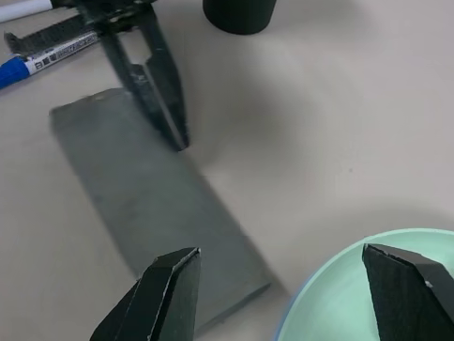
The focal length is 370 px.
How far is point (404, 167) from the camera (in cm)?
25.3
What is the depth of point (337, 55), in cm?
28.8
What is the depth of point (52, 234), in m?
0.201
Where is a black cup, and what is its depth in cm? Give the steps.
Pixel: (239, 9)
Opposite edges: (205, 15), (271, 15)
Span in the image = 271 - 205 = 66 px
Actual span ≈ 4.8 cm
Depth = focal length * actual span / span in the image = 370 * 4.8 / 66 = 26.9 cm
